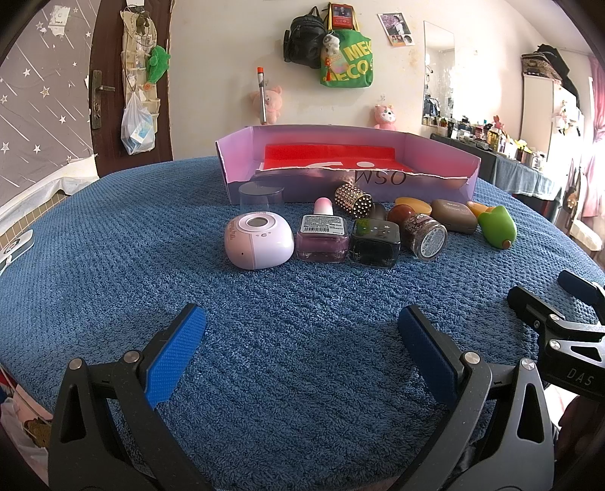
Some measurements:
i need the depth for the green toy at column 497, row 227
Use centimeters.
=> 15.9
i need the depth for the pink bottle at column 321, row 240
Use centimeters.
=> 14.8
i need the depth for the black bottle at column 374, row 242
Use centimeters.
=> 14.3
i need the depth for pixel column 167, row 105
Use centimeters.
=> 113.5
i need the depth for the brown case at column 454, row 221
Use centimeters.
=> 18.4
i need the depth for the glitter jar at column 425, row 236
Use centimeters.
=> 14.5
